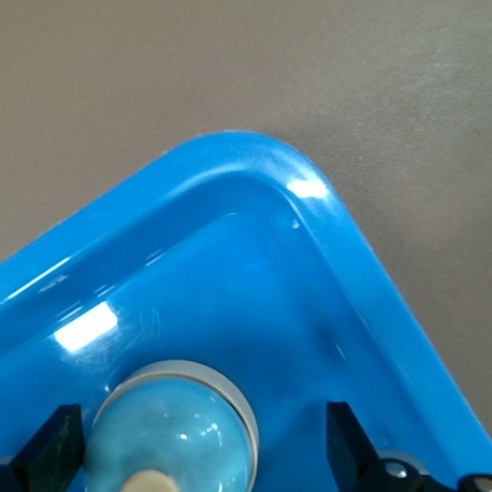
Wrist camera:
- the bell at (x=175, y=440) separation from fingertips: 3.3 cm
